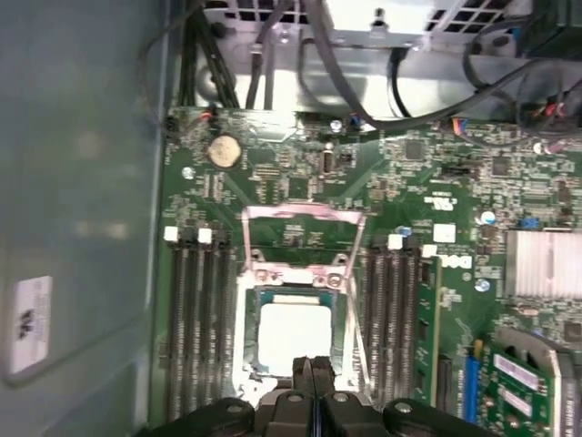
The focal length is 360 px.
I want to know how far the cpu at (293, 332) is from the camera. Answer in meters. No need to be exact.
0.22m, roughly.
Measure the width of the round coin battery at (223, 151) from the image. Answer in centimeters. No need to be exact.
2cm or so.
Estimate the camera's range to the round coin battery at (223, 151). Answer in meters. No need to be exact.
It's about 0.23m away.
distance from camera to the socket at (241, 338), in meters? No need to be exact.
Depth: 0.23m.
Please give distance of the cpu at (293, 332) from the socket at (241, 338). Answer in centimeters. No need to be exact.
They're about 3cm apart.
